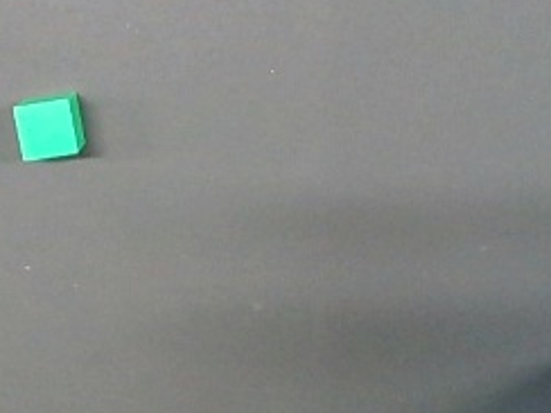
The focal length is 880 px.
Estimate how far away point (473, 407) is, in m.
0.617
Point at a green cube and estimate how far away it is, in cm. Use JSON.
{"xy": [48, 120], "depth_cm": 56.0}
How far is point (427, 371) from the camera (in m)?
0.612
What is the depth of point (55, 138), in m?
0.562
